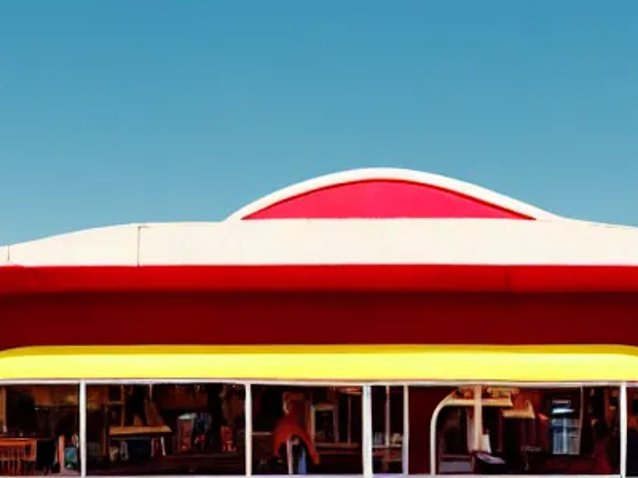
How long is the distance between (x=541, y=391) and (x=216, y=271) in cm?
412

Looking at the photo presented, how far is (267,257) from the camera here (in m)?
13.7

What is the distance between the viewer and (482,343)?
14449mm

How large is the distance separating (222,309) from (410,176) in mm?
2792

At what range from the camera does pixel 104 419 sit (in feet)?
49.6

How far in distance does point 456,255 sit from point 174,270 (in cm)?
302

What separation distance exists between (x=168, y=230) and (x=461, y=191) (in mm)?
3608

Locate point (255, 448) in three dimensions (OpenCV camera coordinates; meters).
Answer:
(-0.72, 2.40, 14.63)

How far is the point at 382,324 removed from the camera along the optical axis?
47.9ft

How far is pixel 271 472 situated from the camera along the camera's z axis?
574 inches

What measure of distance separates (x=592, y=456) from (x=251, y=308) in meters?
4.31

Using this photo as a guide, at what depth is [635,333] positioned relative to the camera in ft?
46.9

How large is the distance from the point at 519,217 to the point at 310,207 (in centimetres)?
253

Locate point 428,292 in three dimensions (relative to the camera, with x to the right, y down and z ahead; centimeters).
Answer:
(125, 61, 1456)

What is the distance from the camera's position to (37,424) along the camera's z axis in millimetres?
15221

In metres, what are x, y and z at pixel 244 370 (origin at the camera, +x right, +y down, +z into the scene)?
(-0.80, 1.43, 13.92)

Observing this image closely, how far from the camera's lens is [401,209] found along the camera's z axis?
15369mm

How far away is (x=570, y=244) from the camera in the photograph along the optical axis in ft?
43.9
